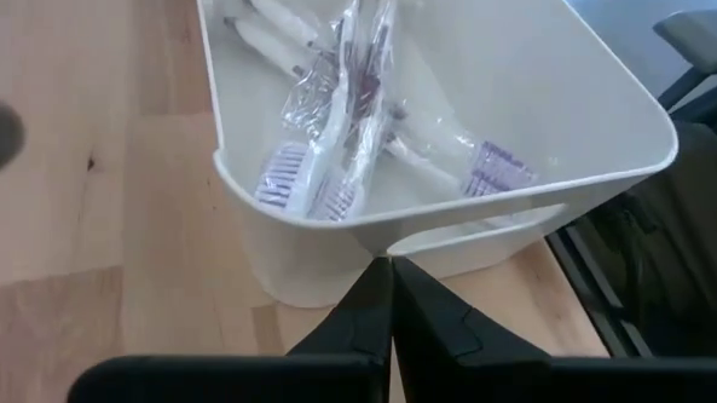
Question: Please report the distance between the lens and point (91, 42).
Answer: Roughly 20.3 centimeters.

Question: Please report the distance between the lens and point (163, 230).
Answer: Roughly 15.8 centimeters.

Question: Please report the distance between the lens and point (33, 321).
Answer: Roughly 13.2 centimeters.

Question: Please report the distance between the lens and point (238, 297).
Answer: Roughly 14.9 centimeters.

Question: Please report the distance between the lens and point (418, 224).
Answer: Roughly 9.4 centimeters.

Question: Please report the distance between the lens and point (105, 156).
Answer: Roughly 17.0 centimeters.

